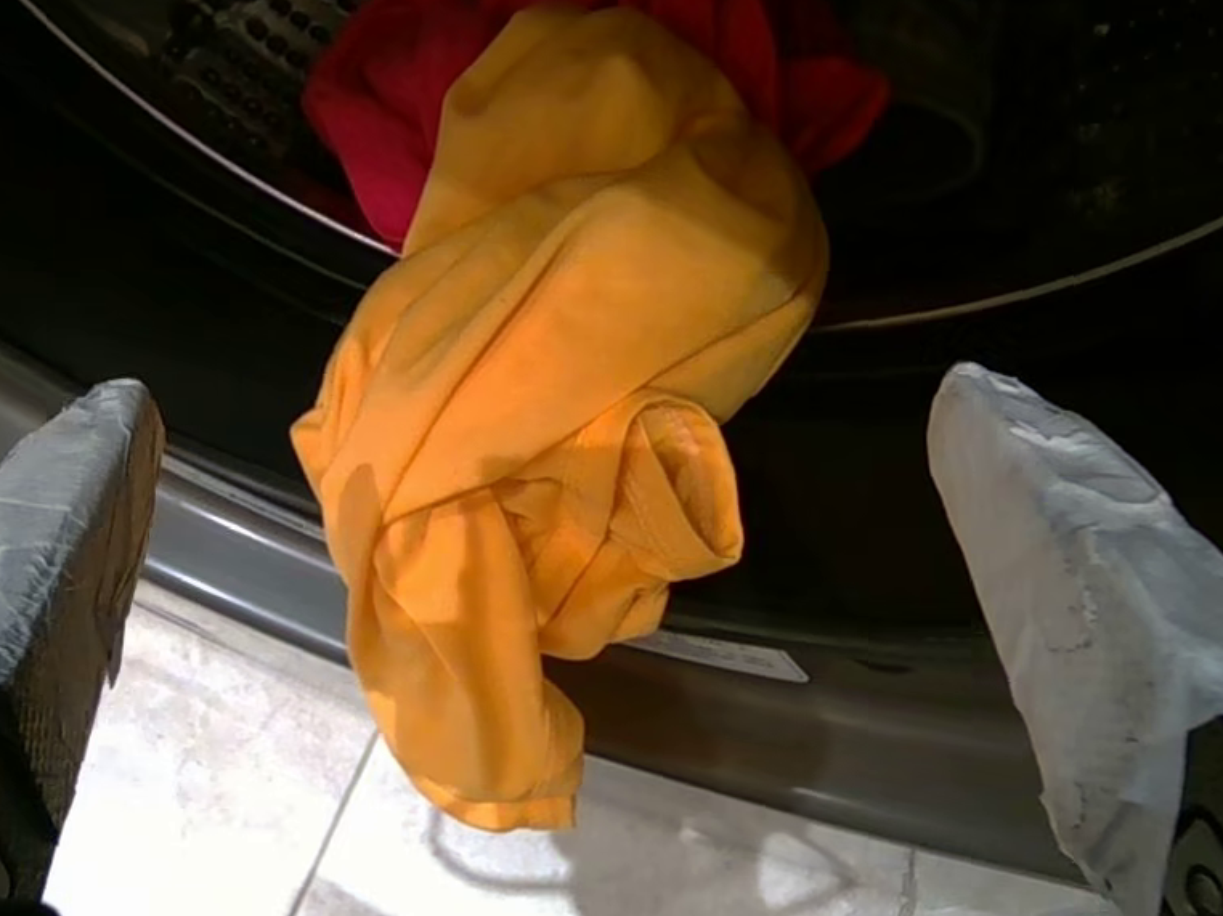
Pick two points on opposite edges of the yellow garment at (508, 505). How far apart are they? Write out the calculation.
Physical size ≈ 22.2 cm
Opposite edges: (395, 754), (712, 64)
Apparent size = √((712 − 395)² + (754 − 64)²) = 759 px
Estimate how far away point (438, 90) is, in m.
0.332
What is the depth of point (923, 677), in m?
0.279
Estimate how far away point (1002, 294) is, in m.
0.273
